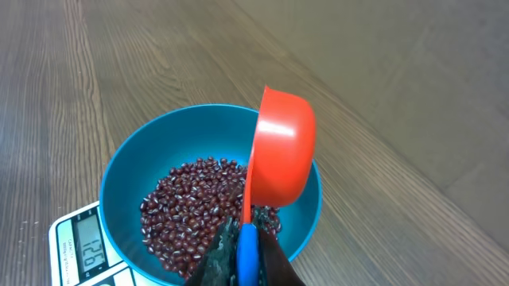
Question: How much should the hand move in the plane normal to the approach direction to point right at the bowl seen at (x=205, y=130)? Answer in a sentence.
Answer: Move the gripper 0.050 meters left and 0.031 meters down.

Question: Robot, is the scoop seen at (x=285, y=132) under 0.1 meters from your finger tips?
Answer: Yes

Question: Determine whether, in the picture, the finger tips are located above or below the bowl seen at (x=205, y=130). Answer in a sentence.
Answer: In the picture, the finger tips are below the bowl seen at (x=205, y=130).

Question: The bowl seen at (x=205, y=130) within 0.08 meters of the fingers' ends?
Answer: No

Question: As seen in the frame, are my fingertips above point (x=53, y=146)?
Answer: No.

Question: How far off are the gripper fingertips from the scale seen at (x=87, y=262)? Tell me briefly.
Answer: 0.214 meters.

